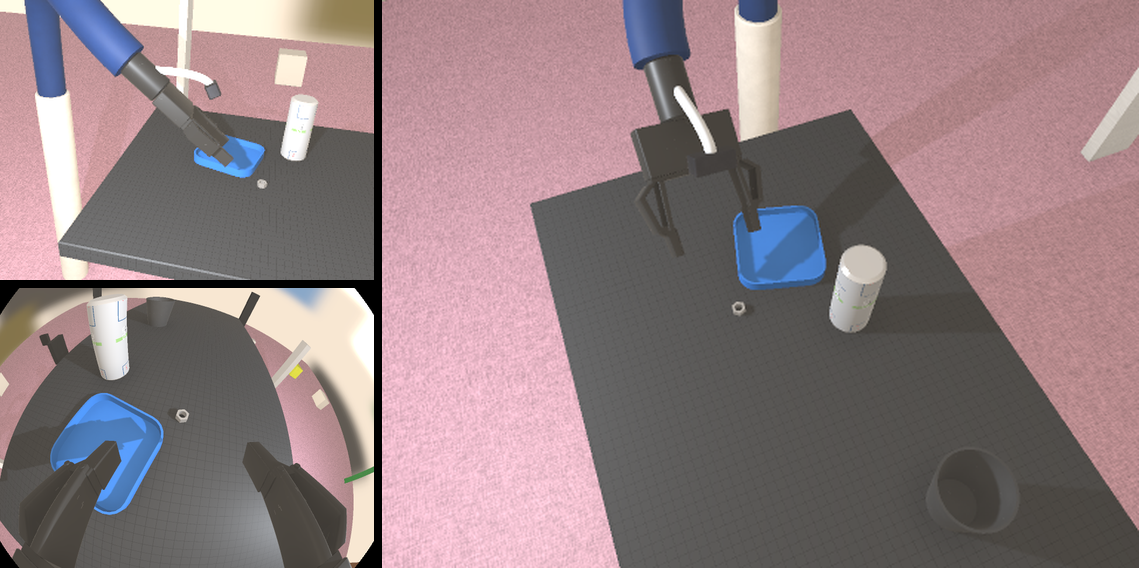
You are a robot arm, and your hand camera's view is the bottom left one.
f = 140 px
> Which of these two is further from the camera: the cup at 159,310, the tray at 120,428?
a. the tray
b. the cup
b
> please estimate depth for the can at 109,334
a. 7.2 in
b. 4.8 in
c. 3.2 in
b
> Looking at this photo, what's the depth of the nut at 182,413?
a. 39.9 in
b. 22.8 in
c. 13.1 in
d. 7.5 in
d
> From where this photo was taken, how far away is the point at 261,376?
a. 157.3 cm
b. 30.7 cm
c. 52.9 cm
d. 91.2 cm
b
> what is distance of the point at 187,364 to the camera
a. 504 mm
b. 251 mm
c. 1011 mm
b
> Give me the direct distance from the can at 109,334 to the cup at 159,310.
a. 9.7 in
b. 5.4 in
a
